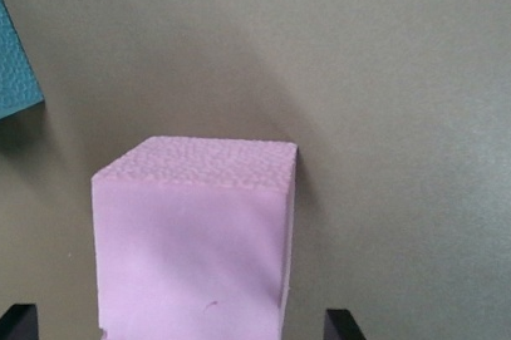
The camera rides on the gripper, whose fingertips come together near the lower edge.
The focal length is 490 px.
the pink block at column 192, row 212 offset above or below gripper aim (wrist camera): up by 0.045 meters
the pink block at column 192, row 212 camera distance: 0.144 meters
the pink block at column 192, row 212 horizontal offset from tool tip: right by 0.005 meters
